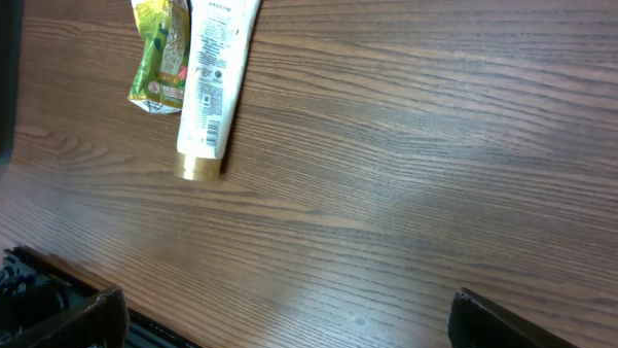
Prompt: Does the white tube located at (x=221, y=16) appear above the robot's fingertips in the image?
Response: yes

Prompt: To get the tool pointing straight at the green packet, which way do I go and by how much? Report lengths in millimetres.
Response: left 138 mm, up 28 mm

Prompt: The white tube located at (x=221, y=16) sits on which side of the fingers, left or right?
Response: left

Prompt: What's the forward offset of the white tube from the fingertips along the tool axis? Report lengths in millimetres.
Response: 289 mm

